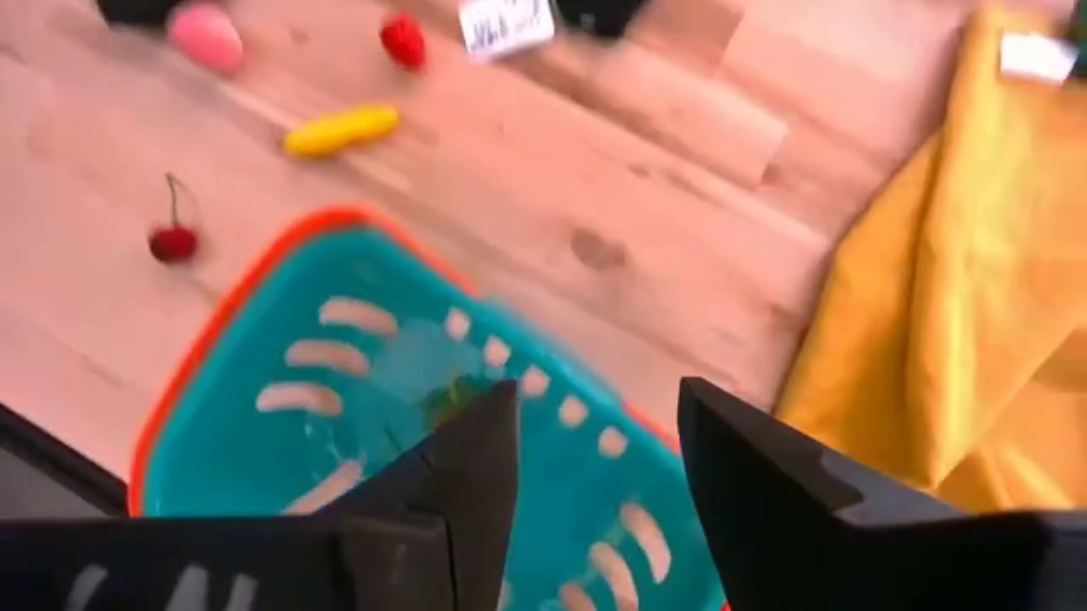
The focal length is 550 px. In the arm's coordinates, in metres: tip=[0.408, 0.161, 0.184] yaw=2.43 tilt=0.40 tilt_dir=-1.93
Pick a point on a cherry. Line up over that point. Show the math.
Cherry: pixel (172, 245)
Spot straight below the gripper: (624, 345)
Offset right in the picture ≈ -0.253 m
Offset up in the picture ≈ 0.055 m
Picture right, in the arm's axes = (cos(yaw), sin(yaw)) = (cos(2.43), sin(2.43)) = (-0.757, 0.653)
Picture up, in the arm's axes = (-sin(yaw), cos(yaw)) = (-0.653, -0.757)
Move = offset right * picture right + offset up * picture up = -0.253 * (-0.757, 0.653) + 0.055 * (-0.653, -0.757) = (0.156, -0.207) m
New position = tip + move = (0.408, 0.161) + (0.156, -0.207) = (0.564, -0.046) m
Distance to move = sqrt(0.156^2 + (-0.207)^2) = 0.259 m
Lined up before moving (within 0.02 m)? 0.259 >= 0.02, so no
